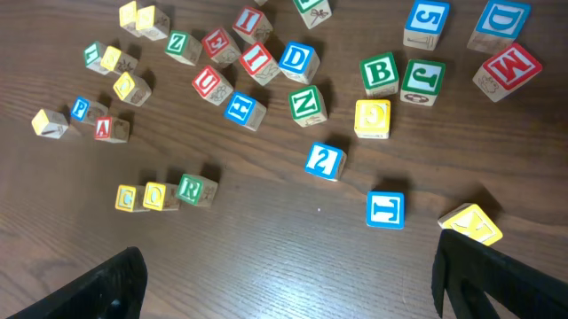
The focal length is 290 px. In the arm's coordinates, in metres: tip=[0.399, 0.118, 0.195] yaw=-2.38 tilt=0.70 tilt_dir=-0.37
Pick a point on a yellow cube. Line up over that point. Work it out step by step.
Yellow cube: pixel (374, 109)
Spot straight below the gripper: (352, 232)
Gap right in the image ≈ 0.028 m
Gap up in the image ≈ 0.110 m
Image right, in the arm's axes = (cos(yaw), sin(yaw)) = (cos(-2.38), sin(-2.38)) = (-0.724, -0.690)
Image up, in the arm's axes = (-sin(yaw), cos(yaw)) = (0.690, -0.724)
Move = gap right × image right + gap up × image up = 0.028 × (-0.724, -0.690) + 0.110 × (0.690, -0.724) = (0.056, -0.099) m
Target = tip + move = (0.399, 0.118) + (0.056, -0.099) = (0.455, 0.019) m
Distance to move = √(0.056² + (-0.099)²) = 0.114 m
Lined up already (within 0.02 m)? 0.114 ≥ 0.02, so no
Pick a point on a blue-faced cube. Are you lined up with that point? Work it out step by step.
Blue-faced cube: pixel (506, 14)
Spot straight below the gripper: (352, 232)
Gap right in the image ≈ 0.135 m
Gap up in the image ≈ 0.178 m
Image right, in the arm's axes = (cos(yaw), sin(yaw)) = (cos(-2.38), sin(-2.38)) = (-0.724, -0.690)
Image up, in the arm's axes = (-sin(yaw), cos(yaw)) = (0.690, -0.724)
Move = gap right × image right + gap up × image up = 0.135 × (-0.724, -0.690) + 0.178 × (0.690, -0.724) = (0.025, -0.222) m
Target = tip + move = (0.399, 0.118) + (0.025, -0.222) = (0.424, -0.104) m
Distance to move = √(0.025² + (-0.222)²) = 0.223 m
Lined up (within 0.02 m)? 0.223 ≥ 0.02, so no
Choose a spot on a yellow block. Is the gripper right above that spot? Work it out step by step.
Yellow block: pixel (154, 194)
Spot straight below the gripper: (352, 232)
Gap right in the image ≈ -0.220 m
Gap up in the image ≈ 0.039 m
Image right, in the arm's axes = (cos(yaw), sin(yaw)) = (cos(-2.38), sin(-2.38)) = (-0.724, -0.690)
Image up, in the arm's axes = (-sin(yaw), cos(yaw)) = (0.690, -0.724)
Move = gap right × image right + gap up × image up = -0.220 × (-0.724, -0.690) + 0.039 × (0.690, -0.724) = (0.186, 0.124) m
Target = tip + move = (0.399, 0.118) + (0.186, 0.124) = (0.585, 0.242) m
Distance to move = √(0.186² + 0.124²) = 0.224 m
Lined up (within 0.02 m)? 0.224 ≥ 0.02, so no
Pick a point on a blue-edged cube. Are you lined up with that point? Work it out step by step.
Blue-edged cube: pixel (385, 202)
Spot straight below the gripper: (352, 232)
Gap right in the image ≈ 0.033 m
Gap up in the image ≈ 0.028 m
Image right, in the arm's axes = (cos(yaw), sin(yaw)) = (cos(-2.38), sin(-2.38)) = (-0.724, -0.690)
Image up, in the arm's axes = (-sin(yaw), cos(yaw)) = (0.690, -0.724)
Move = gap right × image right + gap up × image up = 0.033 × (-0.724, -0.690) + 0.028 × (0.690, -0.724) = (-0.005, -0.043) m
Target = tip + move = (0.399, 0.118) + (-0.005, -0.043) = (0.394, 0.075) m
Distance to move = √((-0.005)² + (-0.043)²) = 0.043 m
Lined up (within 0.02 m)? 0.043 ≥ 0.02, so no
